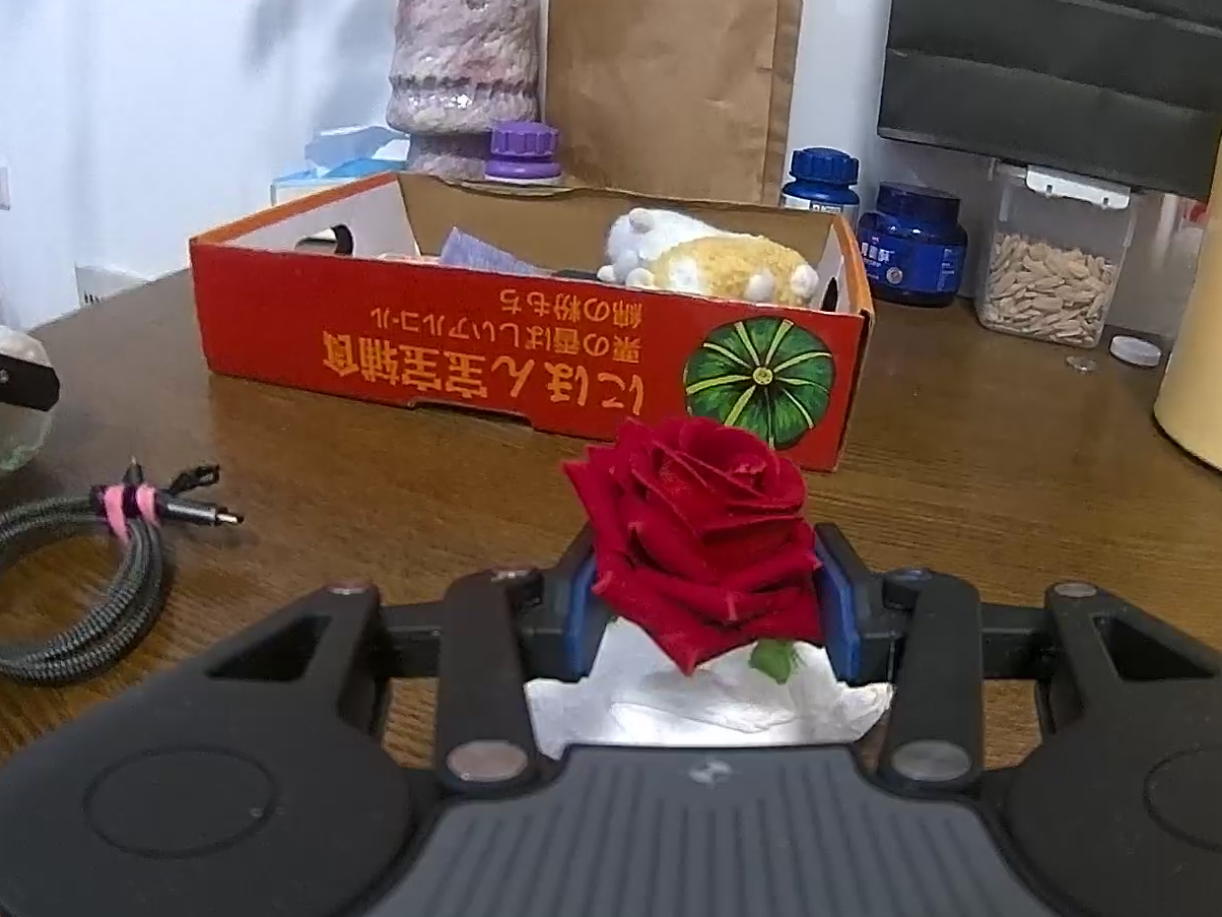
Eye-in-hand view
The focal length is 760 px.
| the red rose near [701, 538] breadth | 35 mm |
| more distant of the plush toy near [713, 263] / the red rose near [701, 538] | the plush toy |
| closer to camera (the brown paper bag near [662, 34] vs the orange box near [318, 290]) | the orange box |
